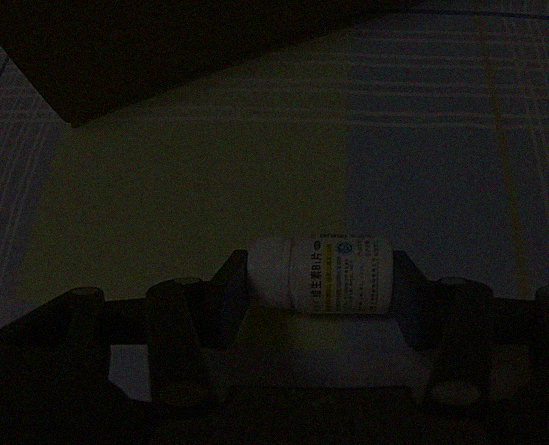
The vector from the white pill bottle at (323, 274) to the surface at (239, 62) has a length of 12.9cm.
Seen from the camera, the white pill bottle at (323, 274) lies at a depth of 13.9cm.
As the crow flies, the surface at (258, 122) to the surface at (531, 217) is 12.7cm.
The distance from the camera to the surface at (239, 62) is 22.1cm.
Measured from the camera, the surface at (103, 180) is 20.7cm away.
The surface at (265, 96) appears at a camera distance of 21.1cm.
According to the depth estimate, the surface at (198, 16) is 18.5cm from the camera.
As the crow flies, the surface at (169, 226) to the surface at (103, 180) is 4.3cm.
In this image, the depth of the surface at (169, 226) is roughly 19.3cm.
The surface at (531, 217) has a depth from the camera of 17.0cm.
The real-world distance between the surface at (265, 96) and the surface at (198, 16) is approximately 4.9cm.
